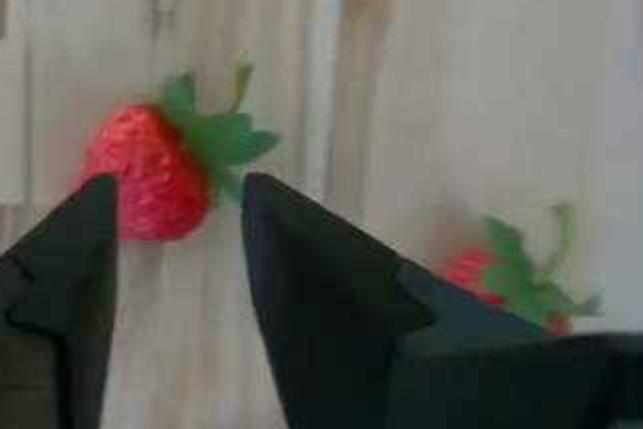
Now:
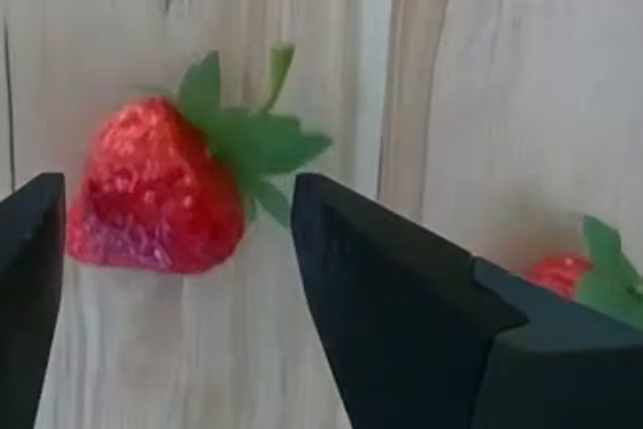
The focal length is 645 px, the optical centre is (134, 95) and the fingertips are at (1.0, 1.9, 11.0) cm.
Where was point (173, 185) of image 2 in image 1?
[155, 165]
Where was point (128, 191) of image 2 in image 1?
[119, 170]
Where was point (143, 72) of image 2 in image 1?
[134, 84]
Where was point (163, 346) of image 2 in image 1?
[144, 308]
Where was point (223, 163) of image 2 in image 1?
[194, 154]
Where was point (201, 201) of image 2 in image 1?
[176, 180]
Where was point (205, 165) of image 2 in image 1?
[180, 154]
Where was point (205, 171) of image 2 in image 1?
[180, 158]
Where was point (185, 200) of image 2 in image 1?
[164, 176]
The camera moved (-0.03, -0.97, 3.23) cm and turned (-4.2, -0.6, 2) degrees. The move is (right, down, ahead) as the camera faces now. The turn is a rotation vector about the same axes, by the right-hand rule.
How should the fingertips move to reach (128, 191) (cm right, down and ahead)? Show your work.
Match in image 1: (119, 170)
Lens distortion: small
With the camera's turn undone = (119, 170) rotated by (4.2, 0.6, -2) degrees = (128, 123)
Shift in y = 123 - 191 = -68 px
Pixels from centre = 123 - 95 = 28 px
Depth = (focal length · move down - pixels from centre · move ahead) / shift = (645 · (-0.97) - 28 · 3.23) / (-68) = (-625.65 - 90.44) / (-68) = -716.09 / (-68) = 10.5 cm
Right of the camera = (x - centre x) · depth / focal length = (128 - 134) · 10.5 / 645 = -0.1 cm
Down from the camera = (y - centre y) · depth / focal length = (191 - 95) · 10.5 / 645 = 1.6 cm
From the fingertips = (right, down, depth) - fingertips = (-0.1, 1.6, 10.5) - (1.0, 1.9, 11.0) = (-1.1, -0.3, -0.5) cm
Is that point where the fingertips would close? yes
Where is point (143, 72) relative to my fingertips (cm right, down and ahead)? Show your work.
Match in image 1: (134, 84)
Lens distortion: small
With the camera's turn undone = (134, 84) rotated by (4.2, 0.6, -2) degrees = (140, 36)
Shift in y = 36 - 72 = -36 px
Pixels from centre = 36 - 95 = -59 px
Depth = (focal length · move down - pixels from centre · move ahead) / shift = (645 · (-0.97) - (-59) · 3.23) / (-36) = (-625.65 - (-190.57)) / (-36) = -435.08 / (-36) = 12.1 cm
Right of the camera = (x - centre x) · depth / focal length = (143 - 134) · 12.1 / 645 = 0.2 cm
Down from the camera = (y - centre y) · depth / focal length = (72 - 95) · 12.1 / 645 = -0.4 cm
From the fingertips = (right, down, depth) - fingertips = (0.2, -0.4, 12.1) - (1.0, 1.9, 11.0) = (-0.8, -2.3, 1.1) cm
Is that point where the fingertips would close? no
